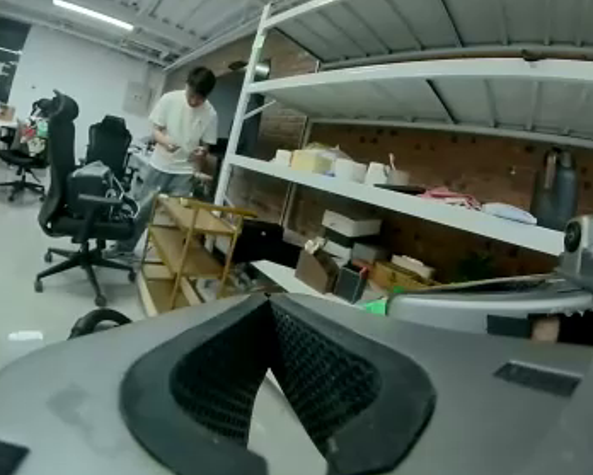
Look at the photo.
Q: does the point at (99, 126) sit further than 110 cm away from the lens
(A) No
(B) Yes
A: B
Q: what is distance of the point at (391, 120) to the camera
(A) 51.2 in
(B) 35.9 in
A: A
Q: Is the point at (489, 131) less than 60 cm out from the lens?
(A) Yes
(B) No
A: B
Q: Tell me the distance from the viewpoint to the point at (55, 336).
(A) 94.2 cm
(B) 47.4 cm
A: A
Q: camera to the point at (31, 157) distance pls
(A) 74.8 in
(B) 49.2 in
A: A
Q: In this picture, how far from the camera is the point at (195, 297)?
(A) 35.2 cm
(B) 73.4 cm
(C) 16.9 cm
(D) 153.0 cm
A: D
